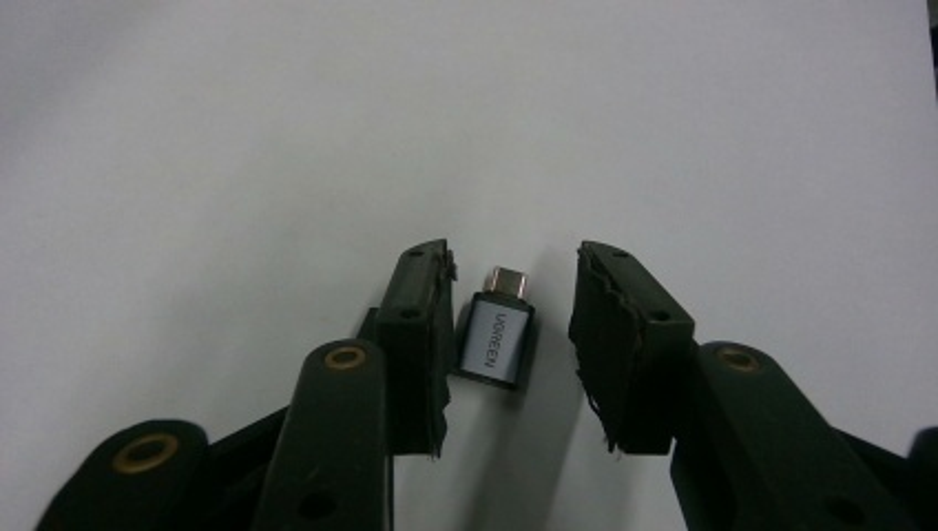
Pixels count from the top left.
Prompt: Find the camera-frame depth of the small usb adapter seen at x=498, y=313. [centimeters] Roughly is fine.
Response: 11 cm.

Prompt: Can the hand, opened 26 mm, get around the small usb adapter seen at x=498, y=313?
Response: Yes.

